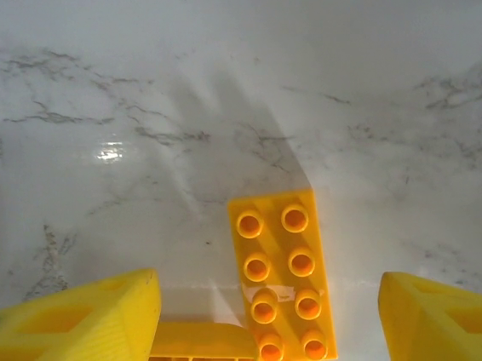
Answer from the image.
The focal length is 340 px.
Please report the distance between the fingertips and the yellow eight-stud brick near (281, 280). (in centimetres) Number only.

2.6

